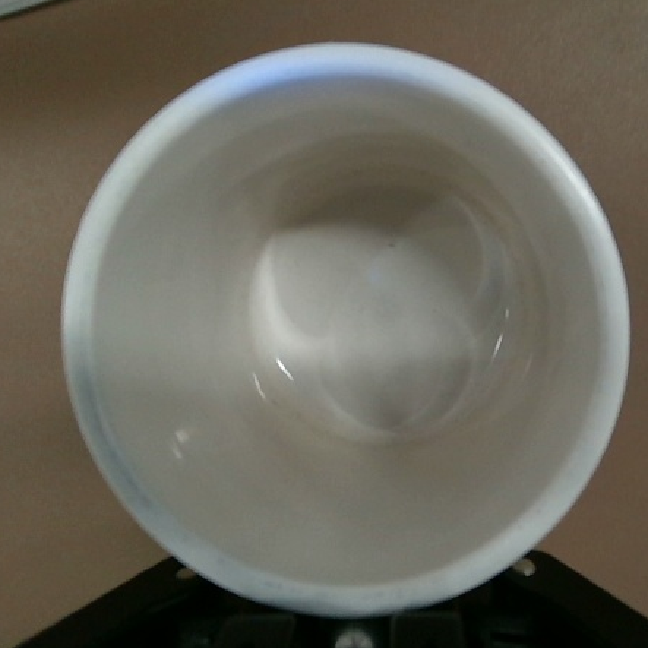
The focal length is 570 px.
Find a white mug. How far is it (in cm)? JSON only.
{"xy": [345, 303], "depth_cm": 17.3}
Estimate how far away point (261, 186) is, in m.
0.133
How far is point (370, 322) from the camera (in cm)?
17.3
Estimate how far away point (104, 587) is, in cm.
23.0
